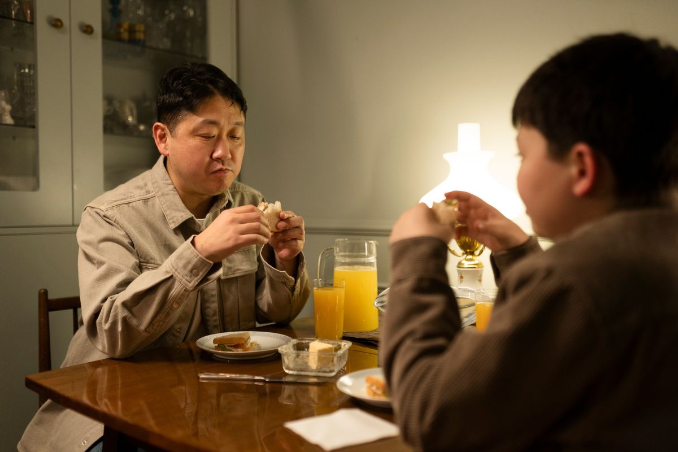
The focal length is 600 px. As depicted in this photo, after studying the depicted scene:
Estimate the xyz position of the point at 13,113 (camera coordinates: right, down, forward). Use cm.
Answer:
(-121, -42, 223)

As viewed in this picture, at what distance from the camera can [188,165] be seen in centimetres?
165

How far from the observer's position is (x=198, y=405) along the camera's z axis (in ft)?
3.24

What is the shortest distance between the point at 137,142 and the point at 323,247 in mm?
945

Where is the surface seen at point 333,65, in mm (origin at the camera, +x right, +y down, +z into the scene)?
(-26, -689, 2574)

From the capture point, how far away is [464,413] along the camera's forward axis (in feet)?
1.88

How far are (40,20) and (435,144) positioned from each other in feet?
5.04

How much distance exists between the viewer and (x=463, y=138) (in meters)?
1.89

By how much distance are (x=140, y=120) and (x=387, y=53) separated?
114cm

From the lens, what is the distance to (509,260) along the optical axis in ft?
3.31

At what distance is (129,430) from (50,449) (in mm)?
515

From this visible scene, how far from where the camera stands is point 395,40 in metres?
2.34

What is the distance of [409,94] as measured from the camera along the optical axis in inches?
90.6

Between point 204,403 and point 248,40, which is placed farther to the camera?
point 248,40

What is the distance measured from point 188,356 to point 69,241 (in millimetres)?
1252

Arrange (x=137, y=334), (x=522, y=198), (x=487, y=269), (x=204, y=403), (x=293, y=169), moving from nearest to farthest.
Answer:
(x=522, y=198), (x=204, y=403), (x=137, y=334), (x=487, y=269), (x=293, y=169)

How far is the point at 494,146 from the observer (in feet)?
6.79

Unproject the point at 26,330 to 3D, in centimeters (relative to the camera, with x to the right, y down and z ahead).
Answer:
(-116, 39, 223)

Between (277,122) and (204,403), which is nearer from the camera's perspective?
(204,403)

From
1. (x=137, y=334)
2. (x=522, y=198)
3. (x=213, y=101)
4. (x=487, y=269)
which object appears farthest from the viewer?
(x=487, y=269)

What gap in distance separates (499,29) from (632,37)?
1492 millimetres

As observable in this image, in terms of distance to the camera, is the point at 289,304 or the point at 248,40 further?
the point at 248,40

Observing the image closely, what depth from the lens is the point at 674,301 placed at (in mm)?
542
